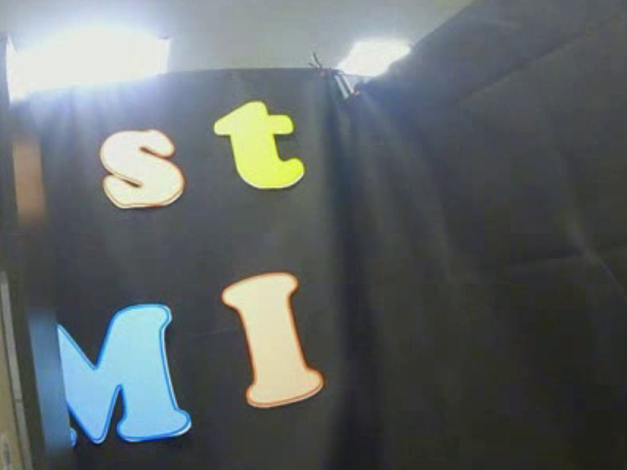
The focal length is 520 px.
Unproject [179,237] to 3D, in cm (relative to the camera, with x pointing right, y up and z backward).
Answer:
(-29.6, -0.5, -110.0)

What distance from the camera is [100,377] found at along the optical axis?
88.0 cm

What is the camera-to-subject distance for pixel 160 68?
57.38 inches

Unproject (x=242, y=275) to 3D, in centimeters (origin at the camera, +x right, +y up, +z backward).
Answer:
(-15.6, -10.0, -110.2)

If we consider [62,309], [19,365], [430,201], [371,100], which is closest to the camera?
[19,365]

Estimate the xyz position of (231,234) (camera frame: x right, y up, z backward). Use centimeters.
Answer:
(-18.6, 0.2, -114.9)

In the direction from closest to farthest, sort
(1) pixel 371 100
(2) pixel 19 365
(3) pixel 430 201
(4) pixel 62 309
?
(2) pixel 19 365
(4) pixel 62 309
(3) pixel 430 201
(1) pixel 371 100

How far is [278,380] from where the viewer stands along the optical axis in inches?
39.91

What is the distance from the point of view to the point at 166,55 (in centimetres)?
148.4

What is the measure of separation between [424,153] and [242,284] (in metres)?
0.55

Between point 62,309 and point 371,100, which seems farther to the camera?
point 371,100

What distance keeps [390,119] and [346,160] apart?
7.35 inches

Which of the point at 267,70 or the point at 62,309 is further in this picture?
the point at 267,70

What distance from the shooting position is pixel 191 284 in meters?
1.05

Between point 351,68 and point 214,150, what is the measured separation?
0.72 meters

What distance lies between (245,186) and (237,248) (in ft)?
0.65

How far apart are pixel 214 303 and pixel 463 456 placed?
630 mm

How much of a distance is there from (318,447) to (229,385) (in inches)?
9.63

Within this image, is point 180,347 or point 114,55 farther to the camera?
point 114,55

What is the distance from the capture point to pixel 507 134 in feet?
3.19

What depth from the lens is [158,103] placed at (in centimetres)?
131.9

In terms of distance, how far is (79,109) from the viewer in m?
1.23

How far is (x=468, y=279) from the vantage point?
1.01 m
